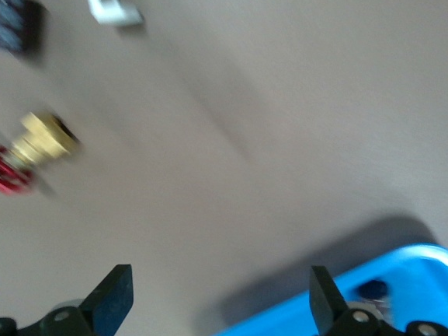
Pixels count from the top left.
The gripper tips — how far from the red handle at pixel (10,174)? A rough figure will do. 23 centimeters
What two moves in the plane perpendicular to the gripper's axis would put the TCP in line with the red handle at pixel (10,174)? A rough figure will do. left by 20 centimeters / up by 5 centimeters
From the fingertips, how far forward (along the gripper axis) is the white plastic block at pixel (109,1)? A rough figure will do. 8 centimeters
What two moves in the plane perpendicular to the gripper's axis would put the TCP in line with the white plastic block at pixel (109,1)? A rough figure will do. left by 9 centimeters / up by 18 centimeters
